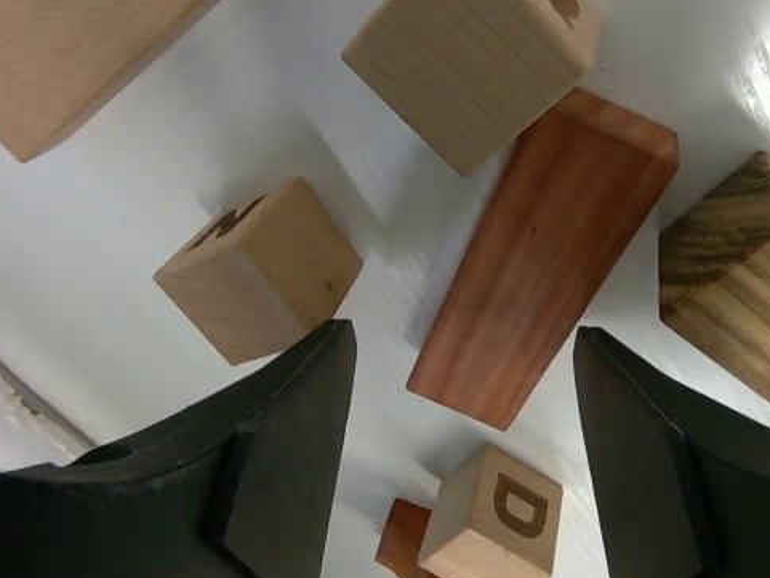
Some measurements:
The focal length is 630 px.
Q: Which way, right or left in the camera's view, would the smaller cube near <260, 269> move if kicked on the side turned toward the reddish-brown bar?
A. right
B. left
A: B
Q: In a Ken Burns effect going from the larger lettered cube near <469, 34> to the smaller cube near <260, 269>, does the view drift left or right?
A. right
B. left
A: B
Q: Which of the larger lettered cube near <469, 34> or the smaller cube near <260, 269> has the larger y coordinate if y increases downward in the image?
A. the larger lettered cube
B. the smaller cube
A: B
